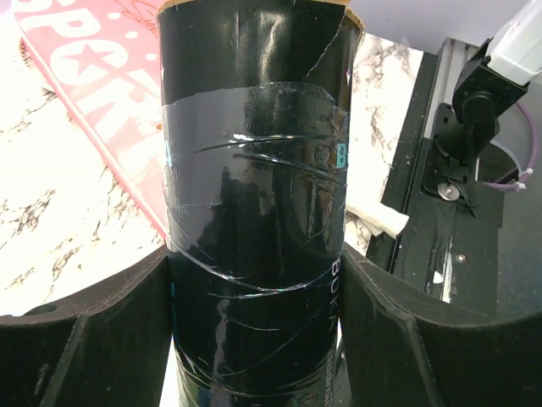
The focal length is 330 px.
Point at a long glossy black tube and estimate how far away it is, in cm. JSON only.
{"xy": [257, 91], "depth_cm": 8.8}
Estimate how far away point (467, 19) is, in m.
0.62
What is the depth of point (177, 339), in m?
0.12
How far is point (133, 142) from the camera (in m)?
0.42
